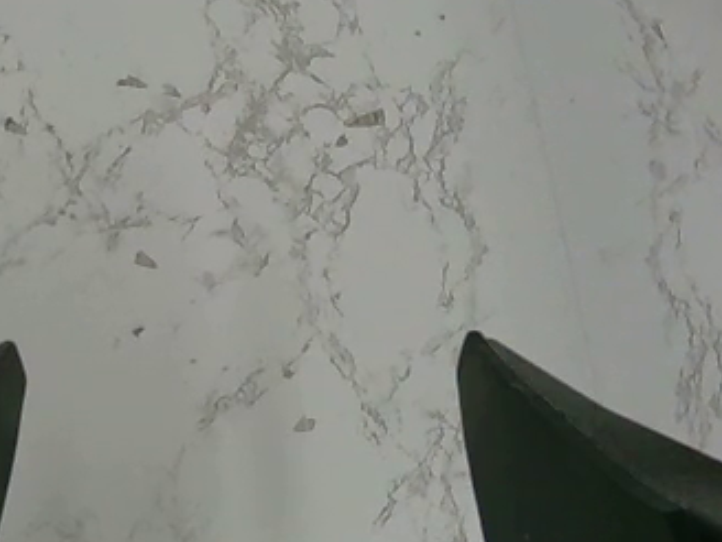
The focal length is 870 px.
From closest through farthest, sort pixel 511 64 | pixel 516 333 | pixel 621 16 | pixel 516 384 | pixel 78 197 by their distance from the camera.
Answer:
pixel 516 384
pixel 78 197
pixel 516 333
pixel 511 64
pixel 621 16

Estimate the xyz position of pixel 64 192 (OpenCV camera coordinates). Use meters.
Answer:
(-0.135, -0.036, 0.378)

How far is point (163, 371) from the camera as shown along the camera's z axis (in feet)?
1.223

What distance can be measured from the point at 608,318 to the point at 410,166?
0.137 metres

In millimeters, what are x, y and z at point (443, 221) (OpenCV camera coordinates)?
(42, -26, 463)

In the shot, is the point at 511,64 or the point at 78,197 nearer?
the point at 78,197

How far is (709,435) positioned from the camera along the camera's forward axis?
1.625ft

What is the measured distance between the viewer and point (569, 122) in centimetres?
52.5

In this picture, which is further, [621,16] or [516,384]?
[621,16]

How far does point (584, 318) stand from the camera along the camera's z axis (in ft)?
1.586

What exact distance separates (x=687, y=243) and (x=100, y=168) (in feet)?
1.134

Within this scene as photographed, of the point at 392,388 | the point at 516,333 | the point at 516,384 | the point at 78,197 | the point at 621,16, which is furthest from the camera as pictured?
the point at 621,16

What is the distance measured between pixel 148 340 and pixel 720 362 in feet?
1.077

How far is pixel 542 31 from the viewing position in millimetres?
541

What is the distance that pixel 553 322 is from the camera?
0.473 meters

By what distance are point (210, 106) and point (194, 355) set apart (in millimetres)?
127

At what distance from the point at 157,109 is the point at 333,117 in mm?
95

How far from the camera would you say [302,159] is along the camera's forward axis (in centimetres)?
43.8

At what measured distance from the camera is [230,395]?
0.383 meters

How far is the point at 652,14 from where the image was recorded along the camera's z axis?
23.20 inches

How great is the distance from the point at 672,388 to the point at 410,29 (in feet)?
0.805

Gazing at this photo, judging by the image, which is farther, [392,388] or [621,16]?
[621,16]

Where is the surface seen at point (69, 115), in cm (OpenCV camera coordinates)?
(-13.7, -7.3, 38.9)
